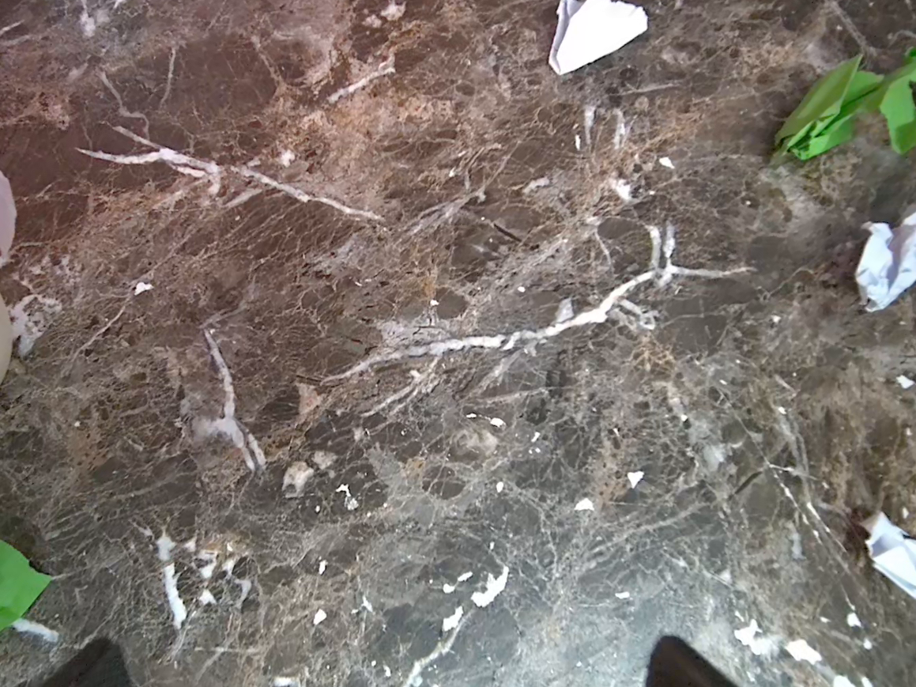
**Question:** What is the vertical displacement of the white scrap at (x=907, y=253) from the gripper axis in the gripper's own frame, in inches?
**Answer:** The white scrap at (x=907, y=253) is 0.6 inches up.

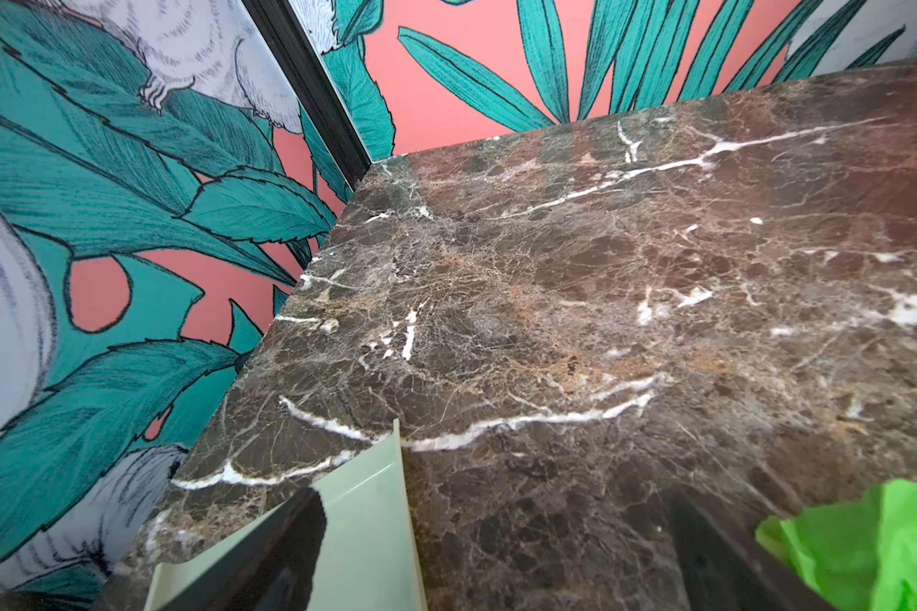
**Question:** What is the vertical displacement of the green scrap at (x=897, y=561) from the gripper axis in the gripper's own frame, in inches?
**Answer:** The green scrap at (x=897, y=561) is 0.7 inches down.

